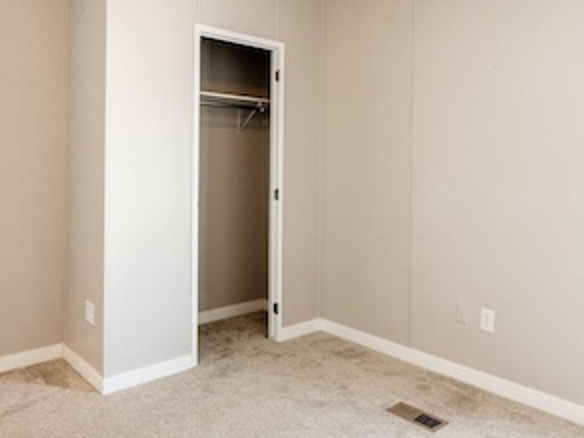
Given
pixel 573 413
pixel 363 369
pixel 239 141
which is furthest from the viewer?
pixel 239 141

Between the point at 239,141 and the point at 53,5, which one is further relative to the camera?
the point at 239,141

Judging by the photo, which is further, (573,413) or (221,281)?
(221,281)

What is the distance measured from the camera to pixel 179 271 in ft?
11.2

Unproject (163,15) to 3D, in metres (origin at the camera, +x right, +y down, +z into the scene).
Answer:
(-0.77, -1.23, 3.15)

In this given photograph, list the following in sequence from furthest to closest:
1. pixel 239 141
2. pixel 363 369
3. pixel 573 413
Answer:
1. pixel 239 141
2. pixel 363 369
3. pixel 573 413

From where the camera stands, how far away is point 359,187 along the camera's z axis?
3.95 m

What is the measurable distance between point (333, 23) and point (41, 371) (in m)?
3.07

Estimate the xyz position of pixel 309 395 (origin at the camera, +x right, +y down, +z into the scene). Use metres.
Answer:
(0.11, 0.99, 3.21)

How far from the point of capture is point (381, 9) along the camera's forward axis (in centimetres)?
368

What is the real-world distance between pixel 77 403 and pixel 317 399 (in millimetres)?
1292

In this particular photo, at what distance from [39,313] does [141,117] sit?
1398mm

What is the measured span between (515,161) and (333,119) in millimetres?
1454

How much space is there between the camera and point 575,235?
2.92 meters

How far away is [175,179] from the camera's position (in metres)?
3.34

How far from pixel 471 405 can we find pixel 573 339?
67 cm

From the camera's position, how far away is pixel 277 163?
3.91 meters

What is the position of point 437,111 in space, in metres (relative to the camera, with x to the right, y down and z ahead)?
(0.96, -0.72, 3.44)

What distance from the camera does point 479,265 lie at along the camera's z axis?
334 cm

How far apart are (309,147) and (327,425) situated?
6.58 ft

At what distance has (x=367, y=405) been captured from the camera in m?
3.11

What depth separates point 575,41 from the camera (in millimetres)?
2819
